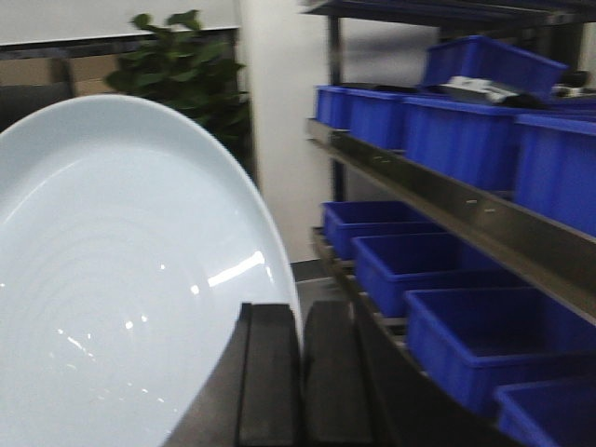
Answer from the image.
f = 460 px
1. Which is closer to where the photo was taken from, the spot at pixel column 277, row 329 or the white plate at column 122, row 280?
the spot at pixel column 277, row 329
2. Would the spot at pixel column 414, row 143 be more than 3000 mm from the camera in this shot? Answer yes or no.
no
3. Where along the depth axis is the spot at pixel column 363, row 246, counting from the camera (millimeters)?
1698 mm
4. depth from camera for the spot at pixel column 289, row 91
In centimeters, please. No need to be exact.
215 cm
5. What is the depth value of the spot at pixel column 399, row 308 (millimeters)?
1455 mm
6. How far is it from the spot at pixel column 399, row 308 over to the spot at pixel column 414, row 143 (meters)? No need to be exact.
0.55 m
